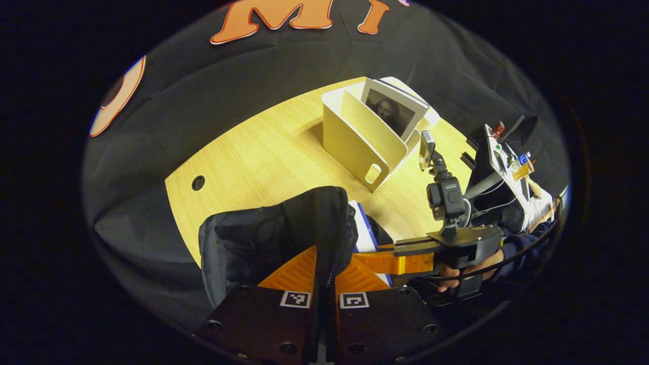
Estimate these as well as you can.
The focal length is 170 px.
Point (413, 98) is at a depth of 264 millimeters.
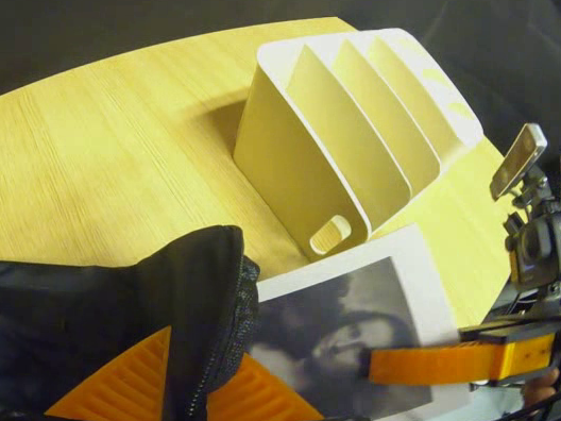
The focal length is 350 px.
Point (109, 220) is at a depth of 373 millimeters.
